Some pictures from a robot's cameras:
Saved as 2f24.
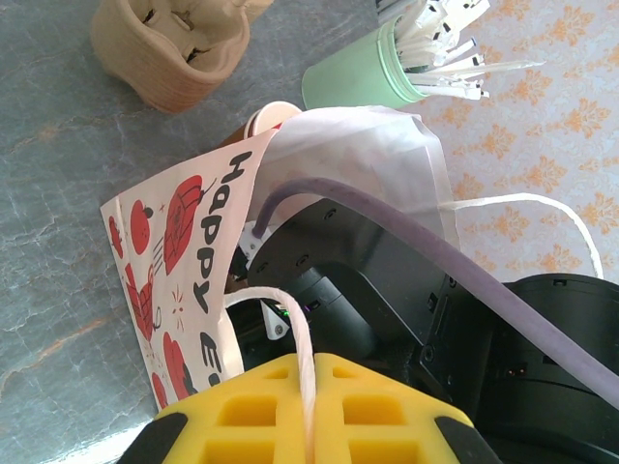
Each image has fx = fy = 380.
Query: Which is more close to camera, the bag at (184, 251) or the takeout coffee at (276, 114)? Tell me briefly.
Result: Should be the bag.
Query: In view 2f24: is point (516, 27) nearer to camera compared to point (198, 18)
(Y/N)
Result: N.
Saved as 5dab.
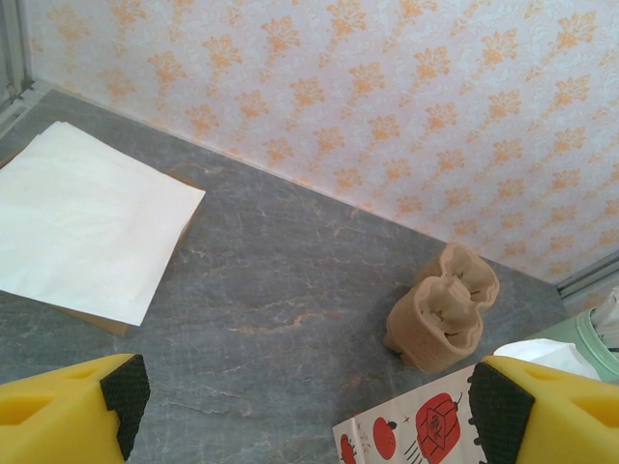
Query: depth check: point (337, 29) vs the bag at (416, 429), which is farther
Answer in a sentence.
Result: Point (337, 29) is the farther one.
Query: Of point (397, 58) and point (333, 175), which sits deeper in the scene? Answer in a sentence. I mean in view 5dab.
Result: Point (333, 175) is the farther one.
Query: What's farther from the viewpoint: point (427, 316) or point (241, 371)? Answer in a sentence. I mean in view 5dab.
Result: Point (427, 316) lies farther out.
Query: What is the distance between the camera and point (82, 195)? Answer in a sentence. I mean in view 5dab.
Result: The depth is 44cm.
